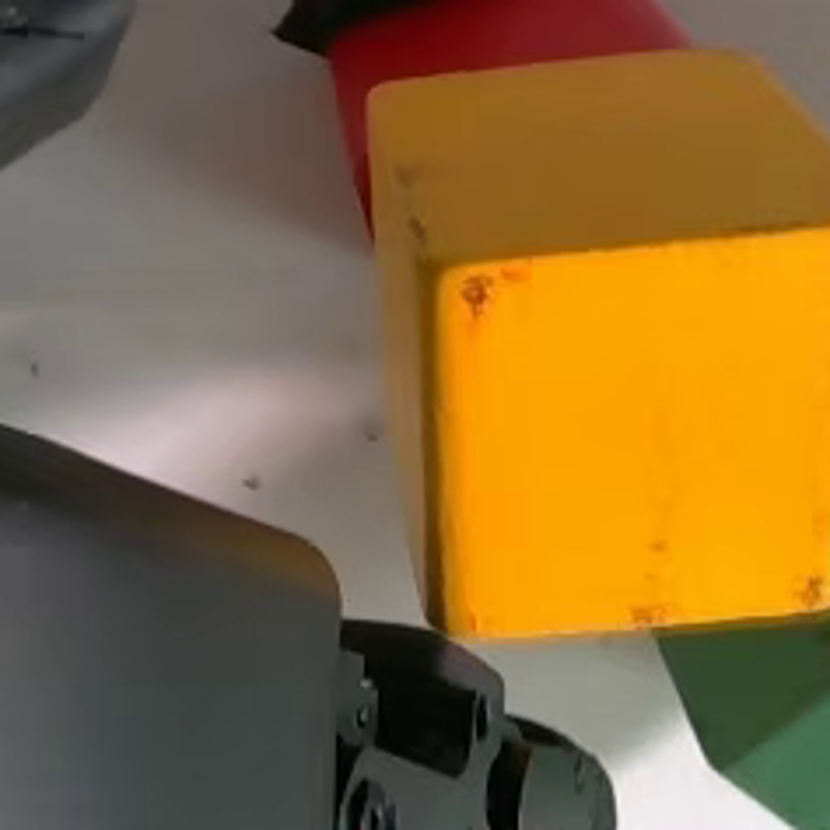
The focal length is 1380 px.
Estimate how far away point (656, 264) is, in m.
0.127
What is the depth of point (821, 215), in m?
0.127
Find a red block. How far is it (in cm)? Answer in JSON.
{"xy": [572, 8], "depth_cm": 19.2}
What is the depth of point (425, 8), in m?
0.210
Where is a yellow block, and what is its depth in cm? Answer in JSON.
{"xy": [635, 260], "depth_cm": 12.7}
